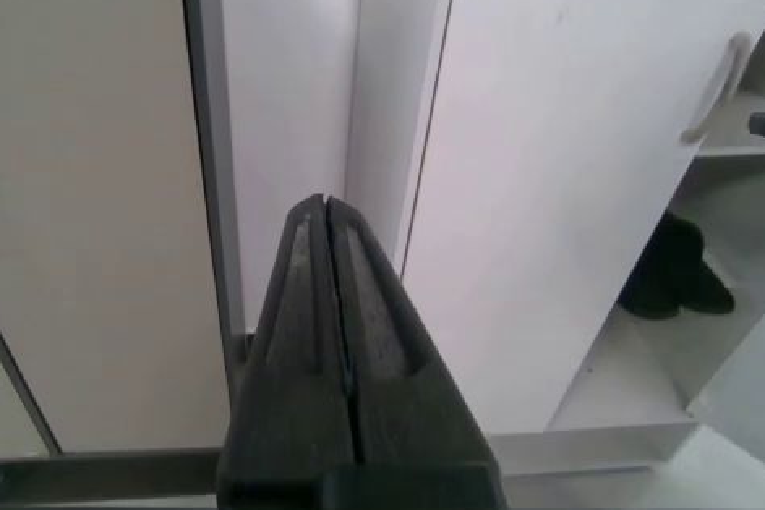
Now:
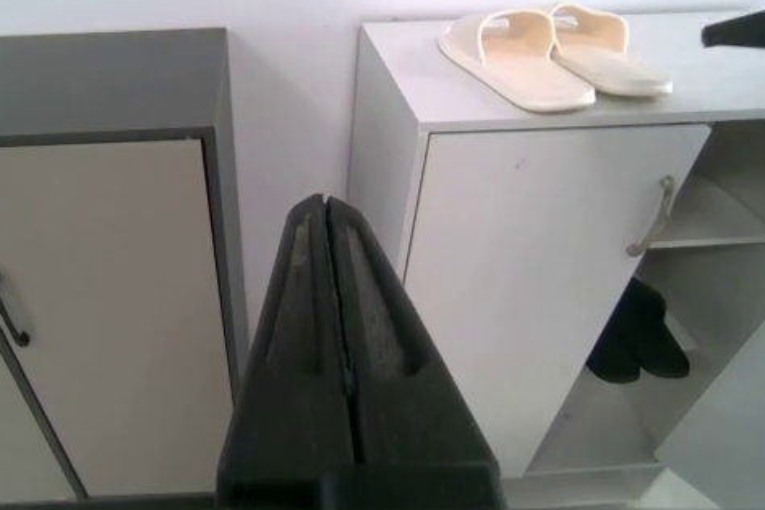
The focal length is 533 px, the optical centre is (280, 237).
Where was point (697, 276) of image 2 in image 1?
[742, 202]
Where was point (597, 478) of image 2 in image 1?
[623, 439]
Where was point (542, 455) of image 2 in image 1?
[565, 411]
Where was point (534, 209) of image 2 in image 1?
[577, 79]
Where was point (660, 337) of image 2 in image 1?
[700, 272]
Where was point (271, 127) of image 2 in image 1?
[266, 34]
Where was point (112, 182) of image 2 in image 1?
[71, 27]
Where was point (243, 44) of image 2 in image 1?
out of view
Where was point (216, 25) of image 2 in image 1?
out of view
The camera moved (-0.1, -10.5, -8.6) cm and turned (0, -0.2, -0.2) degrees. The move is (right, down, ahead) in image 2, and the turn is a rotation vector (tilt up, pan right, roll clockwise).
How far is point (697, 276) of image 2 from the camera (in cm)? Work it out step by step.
Same point in image 1: (742, 202)
Lens distortion: small
Without the rotation = (742, 202) rotated by (0, 0.2, 0.2) degrees = (745, 204)
Parallax in y = 204 - 276 = -72 px
Pixels from centre = 204 - 237 = -33 px
Depth = (focal length * move down - pixels from centre * move ahead) / parallax = (533 * (-10.5) - (-33) * (-8.6)) / (-72) = (-5596.5 - 283.8) / (-72) = -5880.3 / (-72) = 81.7 cm
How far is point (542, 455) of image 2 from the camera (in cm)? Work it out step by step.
Same point in image 1: (565, 411)
Lens distortion: small
Without the rotation = (565, 411) rotated by (0, 0.2, 0.2) degrees = (567, 412)
Parallax in y = 412 - 455 = -43 px
Pixels from centre = 412 - 237 = 175 px
Depth = (focal length * move down - pixels from centre * move ahead) / parallax = (533 * (-10.5) - 175 * (-8.6)) / (-43) = (-5596.5 - (-1505)) / (-43) = -4091.5 / (-43) = 95.2 cm
